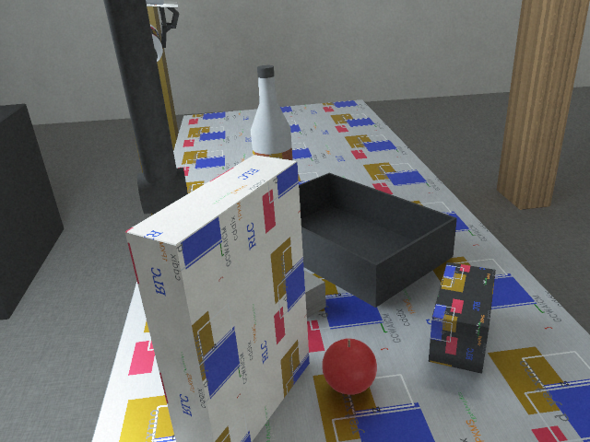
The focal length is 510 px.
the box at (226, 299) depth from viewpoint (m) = 0.46
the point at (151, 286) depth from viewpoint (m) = 0.43
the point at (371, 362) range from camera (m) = 0.59
